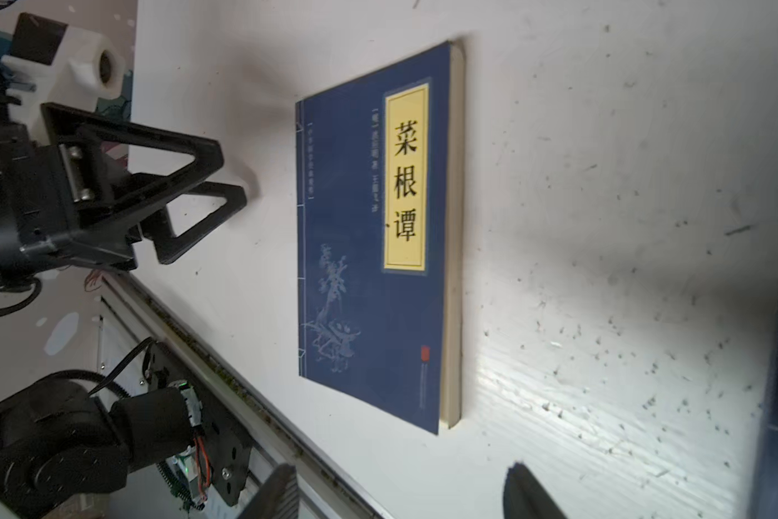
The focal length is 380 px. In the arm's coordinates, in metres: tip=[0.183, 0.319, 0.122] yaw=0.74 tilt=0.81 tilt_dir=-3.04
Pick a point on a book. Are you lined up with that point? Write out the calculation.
Book: pixel (378, 131)
Going straight down, the gripper lands at: (543, 376)
Gap right in the picture ≈ -0.089 m
Gap up in the picture ≈ 0.122 m
Picture right, in the arm's axes = (cos(yaw), sin(yaw)) = (cos(0.74), sin(0.74)) = (0.738, 0.674)
Picture up, in the arm's axes = (-sin(yaw), cos(yaw)) = (-0.674, 0.738)
Move = gap right · picture right + gap up · picture up = -0.089 · (0.738, 0.674) + 0.122 · (-0.674, 0.738) = (-0.148, 0.030) m
Goal = tip + move = (0.183, 0.319) + (-0.148, 0.030) = (0.035, 0.349) m
Length of the move = √((-0.148)² + 0.030²) = 0.151 m
Lined up (within 0.02 m)? 0.151 ≥ 0.02, so no
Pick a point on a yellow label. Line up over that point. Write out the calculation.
Yellow label: pixel (405, 105)
Going straight down, the gripper lands at: (543, 376)
Gap right in the picture ≈ -0.068 m
Gap up in the picture ≈ 0.130 m
Picture right, in the arm's axes = (cos(yaw), sin(yaw)) = (cos(0.74), sin(0.74)) = (0.738, 0.674)
Picture up, in the arm's axes = (-sin(yaw), cos(yaw)) = (-0.674, 0.738)
Move = gap right · picture right + gap up · picture up = -0.068 · (0.738, 0.674) + 0.130 · (-0.674, 0.738) = (-0.138, 0.050) m
Goal = tip + move = (0.183, 0.319) + (-0.138, 0.050) = (0.045, 0.369) m
Length of the move = √((-0.138)² + 0.050²) = 0.147 m
Lined up already (within 0.02 m)? 0.147 ≥ 0.02, so no
